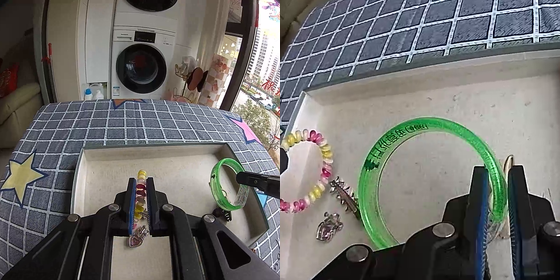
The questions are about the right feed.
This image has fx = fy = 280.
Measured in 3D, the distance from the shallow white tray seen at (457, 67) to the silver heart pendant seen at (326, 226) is 180 millimeters.
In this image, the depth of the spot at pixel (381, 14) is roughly 356 millimeters.
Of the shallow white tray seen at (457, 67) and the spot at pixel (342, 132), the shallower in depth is the shallow white tray seen at (457, 67).
